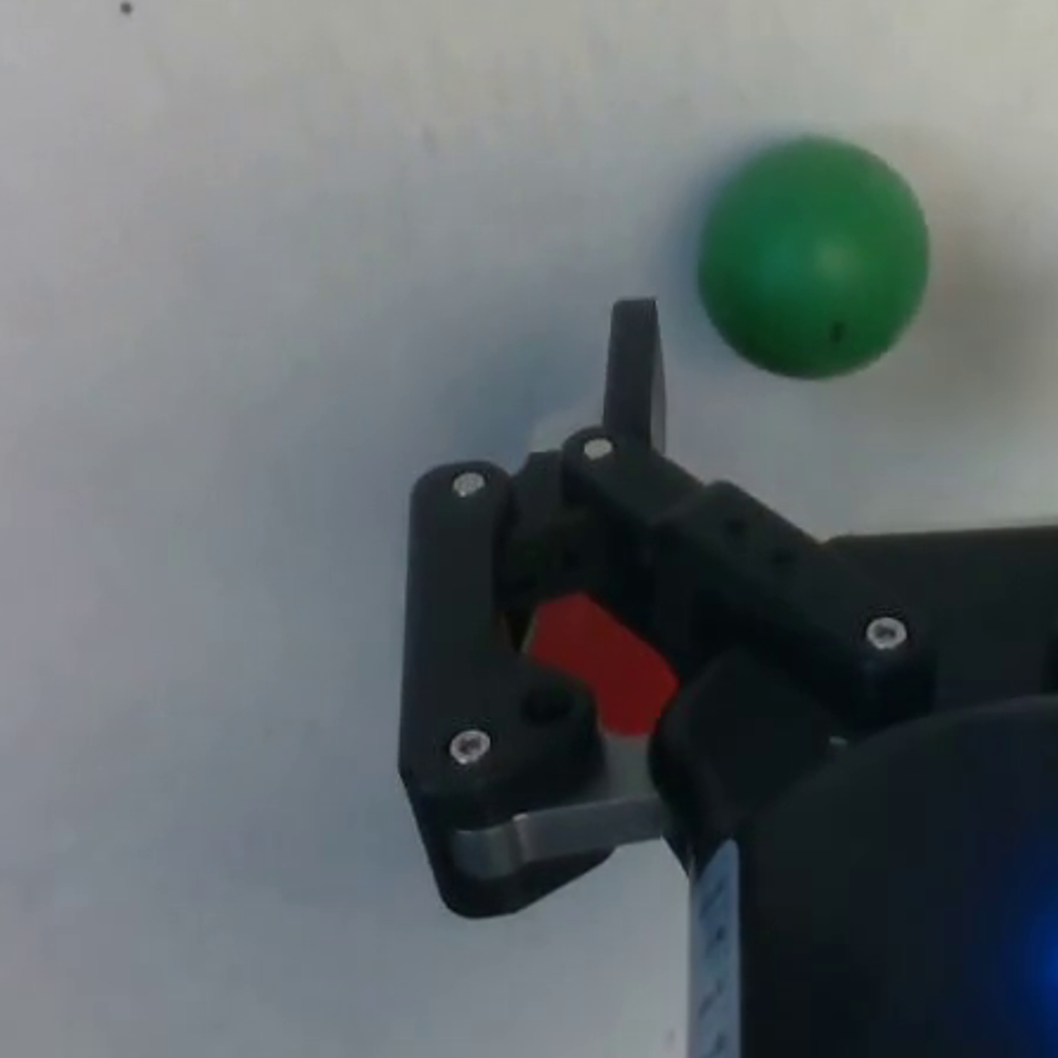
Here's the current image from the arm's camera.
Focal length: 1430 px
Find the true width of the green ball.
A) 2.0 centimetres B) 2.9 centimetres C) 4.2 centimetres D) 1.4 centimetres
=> C
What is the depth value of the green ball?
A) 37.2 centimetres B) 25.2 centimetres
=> B
